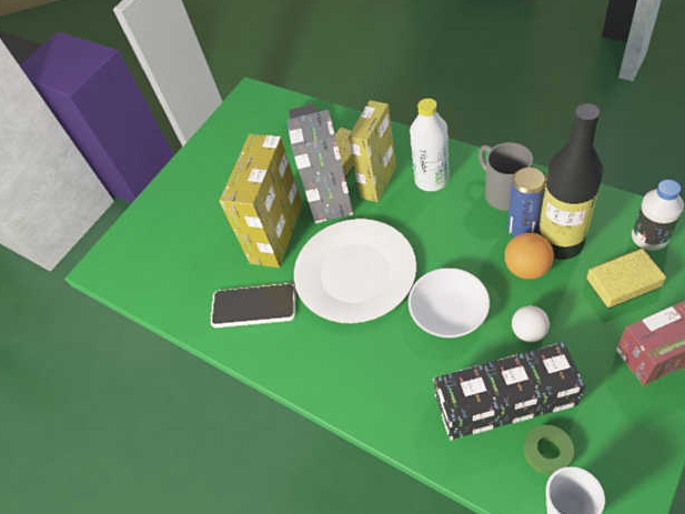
Operator: Is the mug seen at (505, 164) in front of the bottle seen at (658, 215), as seen from the camera?
Robot: no
Operator: Please report the distance between the lens and the surface at (565, 234). In cm, please. Leave out the unit.
Robot: 103.9
Operator: Is distance camera to the ball seen at (531, 323) smaller than 64 cm?
Robot: no
Operator: camera to the surface at (333, 296) distance pls
In cm, please. Leave out the unit.
Robot: 112.0
Operator: Find the depth of the box seen at (673, 339). In cm, please. Leave out the unit.
Robot: 91.4
Operator: In terms of distance from the camera, by what margin does the surface at (14, 237) exceed the surface at (368, 359)? In cm, please. Leave out the unit.
Robot: 126.5
